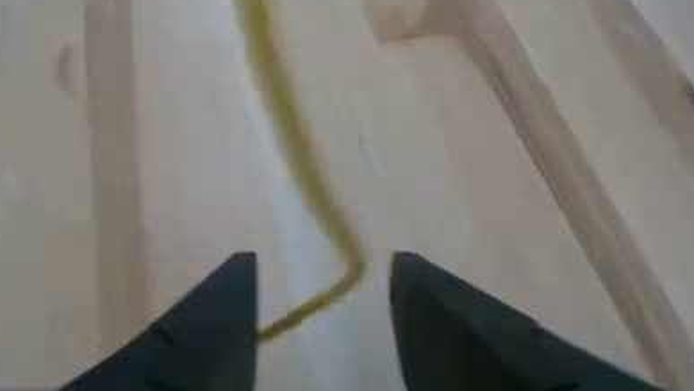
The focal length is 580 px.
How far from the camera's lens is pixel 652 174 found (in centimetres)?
16.9

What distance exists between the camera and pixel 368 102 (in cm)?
17.1

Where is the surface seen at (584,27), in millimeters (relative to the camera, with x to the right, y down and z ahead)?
(75, -54, 195)

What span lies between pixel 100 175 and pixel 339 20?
90mm

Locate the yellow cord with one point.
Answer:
[277,131]

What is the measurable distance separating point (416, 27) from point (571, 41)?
49 mm

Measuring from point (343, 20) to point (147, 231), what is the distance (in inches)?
3.67

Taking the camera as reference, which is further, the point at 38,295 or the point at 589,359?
the point at 38,295

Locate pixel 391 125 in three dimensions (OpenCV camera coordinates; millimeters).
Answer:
(12, -20, 168)

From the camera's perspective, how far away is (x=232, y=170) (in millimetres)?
154

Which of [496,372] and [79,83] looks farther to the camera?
[79,83]

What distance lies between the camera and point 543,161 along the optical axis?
16.7cm

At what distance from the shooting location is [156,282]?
0.446 ft

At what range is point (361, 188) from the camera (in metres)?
0.16

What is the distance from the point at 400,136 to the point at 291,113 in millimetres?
32

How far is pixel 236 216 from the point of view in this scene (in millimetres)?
147

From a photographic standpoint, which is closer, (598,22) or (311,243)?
(311,243)

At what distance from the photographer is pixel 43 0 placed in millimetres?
178
